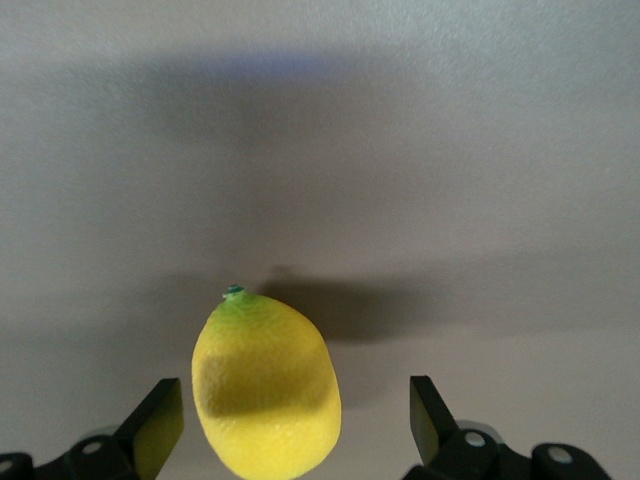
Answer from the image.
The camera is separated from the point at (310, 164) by 153 mm.
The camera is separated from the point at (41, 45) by 141 mm.
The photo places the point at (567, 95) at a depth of 137 mm.
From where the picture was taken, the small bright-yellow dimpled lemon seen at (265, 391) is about 139 mm away.
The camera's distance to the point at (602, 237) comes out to 158 mm.
